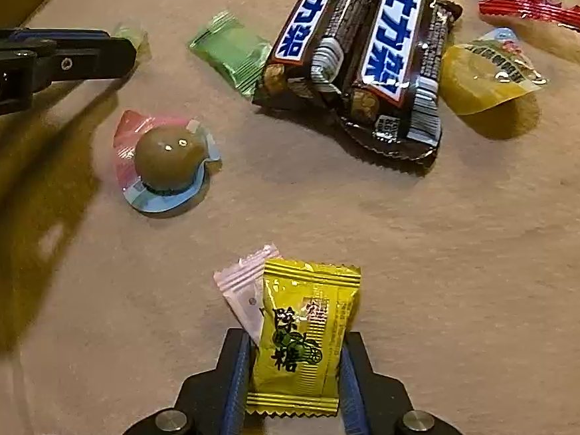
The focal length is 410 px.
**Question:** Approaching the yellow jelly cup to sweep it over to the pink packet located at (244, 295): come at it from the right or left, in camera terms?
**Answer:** right

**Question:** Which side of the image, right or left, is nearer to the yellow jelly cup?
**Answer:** right

